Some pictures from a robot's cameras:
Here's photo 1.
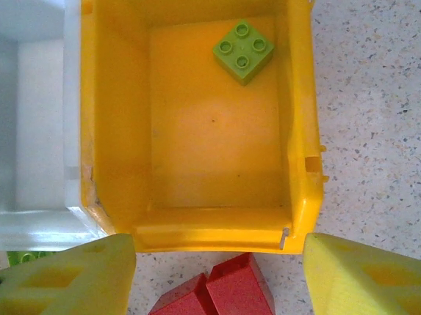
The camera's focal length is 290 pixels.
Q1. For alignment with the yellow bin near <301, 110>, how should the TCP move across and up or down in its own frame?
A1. 4.0 cm right, 2.5 cm up

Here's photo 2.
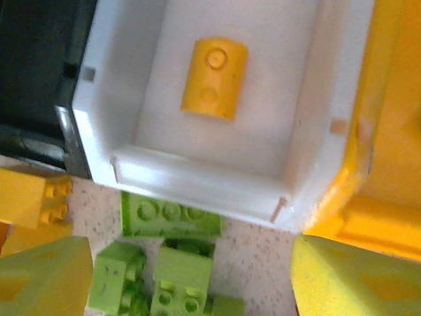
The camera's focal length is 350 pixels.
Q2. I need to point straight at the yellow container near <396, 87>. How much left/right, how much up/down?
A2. 12.8 cm right, 0.0 cm up

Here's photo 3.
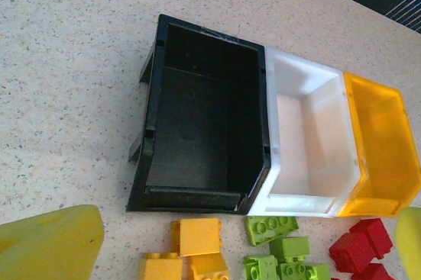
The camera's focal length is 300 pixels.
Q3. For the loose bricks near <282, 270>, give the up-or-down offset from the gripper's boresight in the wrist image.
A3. 22.0 cm down

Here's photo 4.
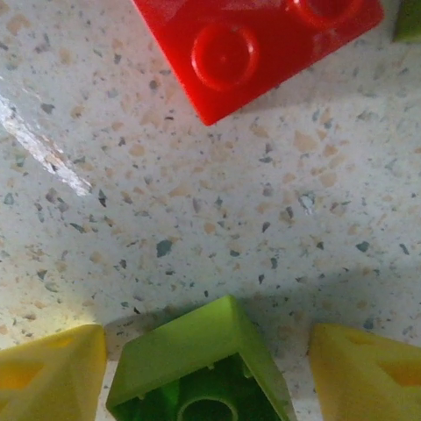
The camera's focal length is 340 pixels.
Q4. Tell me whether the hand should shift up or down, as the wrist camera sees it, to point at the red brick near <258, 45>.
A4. Up

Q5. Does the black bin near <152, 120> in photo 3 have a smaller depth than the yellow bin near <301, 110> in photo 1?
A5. No

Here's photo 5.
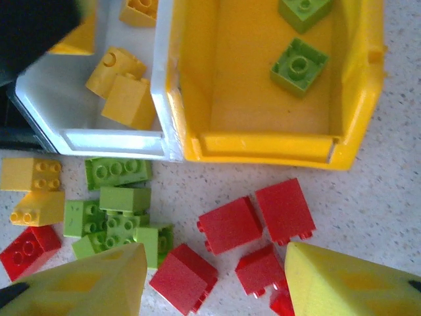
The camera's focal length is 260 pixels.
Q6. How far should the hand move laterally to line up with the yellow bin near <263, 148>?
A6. 3.5 cm right

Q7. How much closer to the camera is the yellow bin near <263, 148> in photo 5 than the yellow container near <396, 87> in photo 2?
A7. 2.9 cm

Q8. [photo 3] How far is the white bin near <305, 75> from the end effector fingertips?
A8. 31.8 cm

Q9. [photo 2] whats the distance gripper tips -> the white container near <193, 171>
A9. 9.3 cm

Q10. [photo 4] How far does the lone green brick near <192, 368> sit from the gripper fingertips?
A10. 2.3 cm

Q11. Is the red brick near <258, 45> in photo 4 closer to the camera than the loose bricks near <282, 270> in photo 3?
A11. Yes

